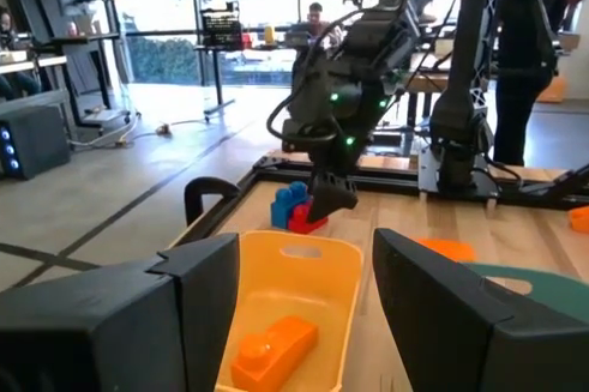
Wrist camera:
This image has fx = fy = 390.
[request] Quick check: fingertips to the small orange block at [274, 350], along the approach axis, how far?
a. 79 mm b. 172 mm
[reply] b
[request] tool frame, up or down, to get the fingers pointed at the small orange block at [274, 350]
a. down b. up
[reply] a
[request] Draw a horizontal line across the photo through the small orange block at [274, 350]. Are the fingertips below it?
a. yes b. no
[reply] b
